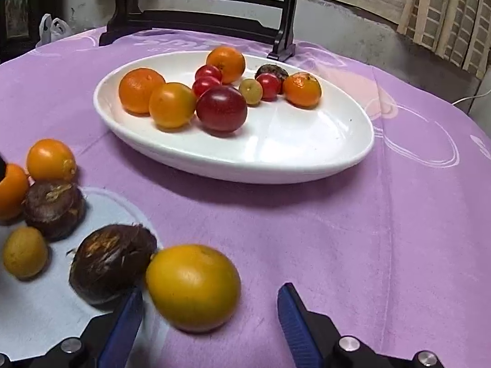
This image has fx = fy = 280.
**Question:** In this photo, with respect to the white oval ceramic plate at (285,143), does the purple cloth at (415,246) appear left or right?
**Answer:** right

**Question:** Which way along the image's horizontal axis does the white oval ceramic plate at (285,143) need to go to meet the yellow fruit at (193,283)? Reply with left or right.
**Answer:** left

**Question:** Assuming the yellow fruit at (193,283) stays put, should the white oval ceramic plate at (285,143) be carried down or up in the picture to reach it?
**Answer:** down

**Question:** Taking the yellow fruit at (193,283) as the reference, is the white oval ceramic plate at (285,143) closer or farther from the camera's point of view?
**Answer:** farther

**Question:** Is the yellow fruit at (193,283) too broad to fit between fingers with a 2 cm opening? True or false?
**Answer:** true

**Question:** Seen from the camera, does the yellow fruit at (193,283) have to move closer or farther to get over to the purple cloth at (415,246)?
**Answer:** farther

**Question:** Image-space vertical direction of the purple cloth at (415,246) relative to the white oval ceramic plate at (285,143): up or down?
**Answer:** down

